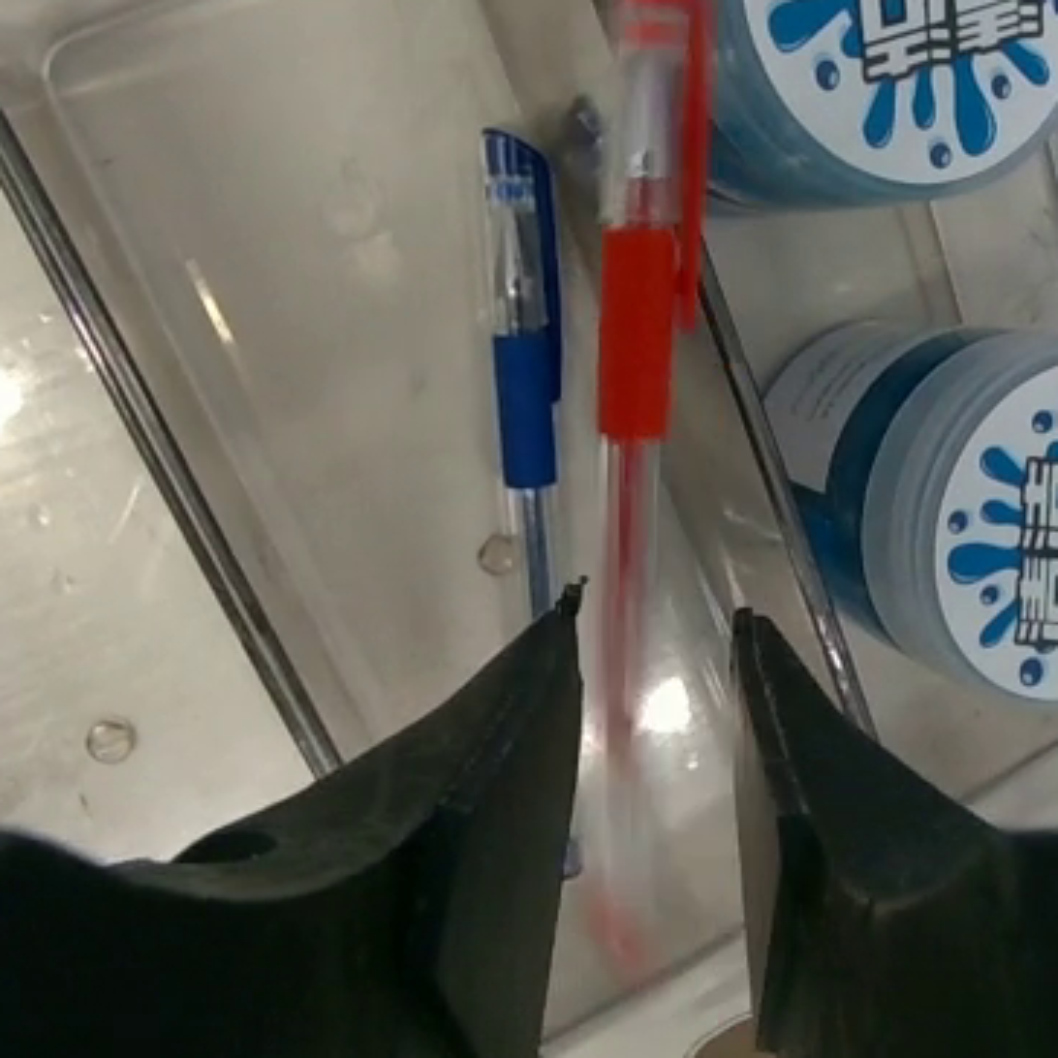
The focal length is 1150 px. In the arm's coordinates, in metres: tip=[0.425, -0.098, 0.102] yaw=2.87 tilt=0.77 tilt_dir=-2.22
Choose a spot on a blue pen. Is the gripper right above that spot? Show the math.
Blue pen: pixel (518, 196)
Where the gripper would land: (526, 525)
Gap right in the image ≈ -0.001 m
Gap up in the image ≈ 0.063 m
Image right, in the arm's axes = (cos(yaw), sin(yaw)) = (cos(2.87), sin(2.87)) = (-0.963, 0.268)
Image up, in the arm's axes = (-sin(yaw), cos(yaw)) = (-0.268, -0.963)
Move = gap right × image right + gap up × image up = -0.001 × (-0.963, 0.268) + 0.063 × (-0.268, -0.963) = (-0.016, -0.061) m
Target = tip + move = (0.425, -0.098) + (-0.016, -0.061) = (0.409, -0.159) m
Length of the move = √((-0.016)² + (-0.061)²) = 0.063 m
Lined up (within 0.02 m)? 0.063 ≥ 0.02, so no
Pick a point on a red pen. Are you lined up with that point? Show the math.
Red pen: pixel (655, 132)
Where the gripper would land: (526, 525)
Gap right in the image ≈ 0.009 m
Gap up in the image ≈ 0.068 m
Image right, in the arm's axes = (cos(yaw), sin(yaw)) = (cos(2.87), sin(2.87)) = (-0.963, 0.268)
Image up, in the arm's axes = (-sin(yaw), cos(yaw)) = (-0.268, -0.963)
Move = gap right × image right + gap up × image up = 0.009 × (-0.963, 0.268) + 0.068 × (-0.268, -0.963) = (-0.027, -0.063) m
Target = tip + move = (0.425, -0.098) + (-0.027, -0.063) = (0.398, -0.161) m
Length of the move = √((-0.027)² + (-0.063)²) = 0.069 m
Lined up (within 0.02 m)? 0.069 ≥ 0.02, so no
